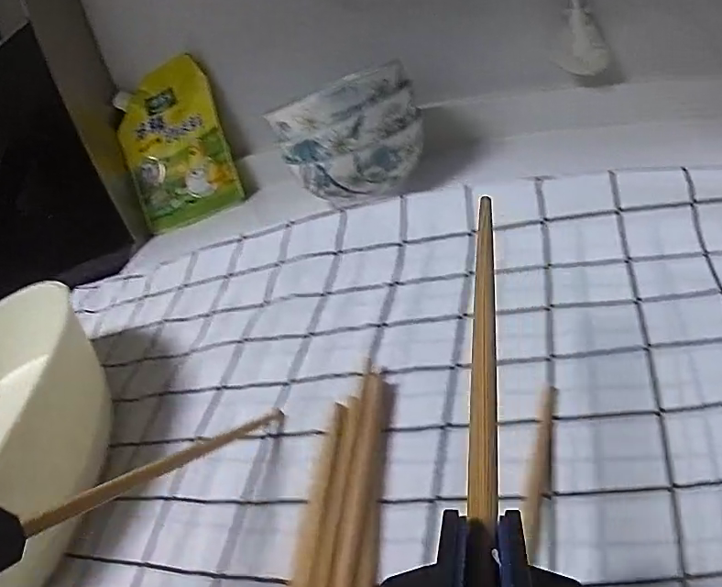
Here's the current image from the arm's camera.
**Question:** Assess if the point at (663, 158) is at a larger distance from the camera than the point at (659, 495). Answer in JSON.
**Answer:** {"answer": true}

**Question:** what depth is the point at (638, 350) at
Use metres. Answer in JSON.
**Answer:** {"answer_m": 0.241}

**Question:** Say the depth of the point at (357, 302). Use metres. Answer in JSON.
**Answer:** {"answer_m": 0.351}

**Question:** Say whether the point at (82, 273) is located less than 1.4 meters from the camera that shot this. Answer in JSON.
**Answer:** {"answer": true}

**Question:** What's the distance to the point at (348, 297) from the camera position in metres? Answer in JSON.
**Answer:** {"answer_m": 0.358}

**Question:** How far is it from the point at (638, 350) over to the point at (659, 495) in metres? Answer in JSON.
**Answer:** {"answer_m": 0.082}

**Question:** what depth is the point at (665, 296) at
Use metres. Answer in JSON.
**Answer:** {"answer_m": 0.265}

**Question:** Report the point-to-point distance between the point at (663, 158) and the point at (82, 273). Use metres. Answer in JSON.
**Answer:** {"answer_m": 0.628}

